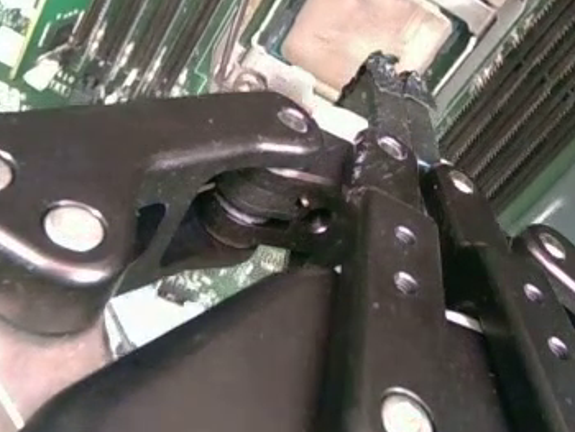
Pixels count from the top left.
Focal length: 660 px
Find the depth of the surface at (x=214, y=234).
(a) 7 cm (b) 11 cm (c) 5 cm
b
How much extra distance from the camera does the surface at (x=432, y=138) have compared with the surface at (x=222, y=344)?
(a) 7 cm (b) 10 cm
a
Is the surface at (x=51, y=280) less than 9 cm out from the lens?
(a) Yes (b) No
a
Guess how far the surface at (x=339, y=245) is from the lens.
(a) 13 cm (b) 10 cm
b
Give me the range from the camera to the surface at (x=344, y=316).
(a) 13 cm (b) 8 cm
b
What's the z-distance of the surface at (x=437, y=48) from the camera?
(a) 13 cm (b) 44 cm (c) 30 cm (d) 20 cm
d
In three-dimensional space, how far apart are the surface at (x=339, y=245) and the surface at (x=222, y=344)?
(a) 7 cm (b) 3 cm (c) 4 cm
b
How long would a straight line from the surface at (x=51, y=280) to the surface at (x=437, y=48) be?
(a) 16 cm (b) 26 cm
a
